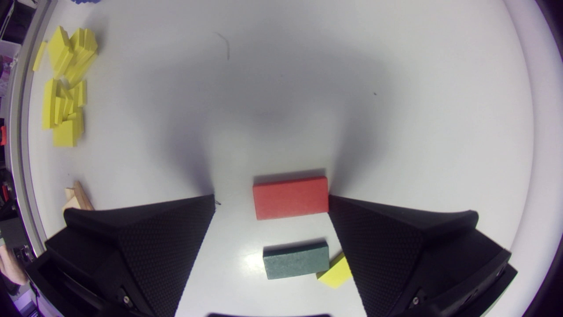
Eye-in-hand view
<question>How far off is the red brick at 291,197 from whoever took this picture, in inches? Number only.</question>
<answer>4.1</answer>
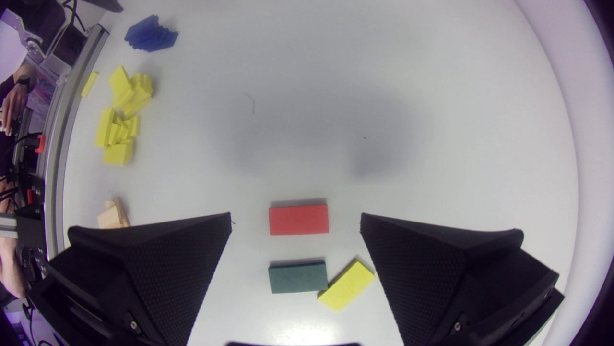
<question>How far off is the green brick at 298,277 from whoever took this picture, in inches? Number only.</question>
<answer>5.6</answer>
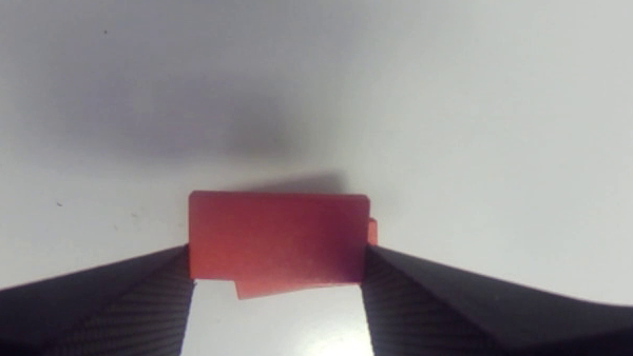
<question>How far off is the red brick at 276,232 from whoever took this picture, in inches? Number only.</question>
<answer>5.7</answer>
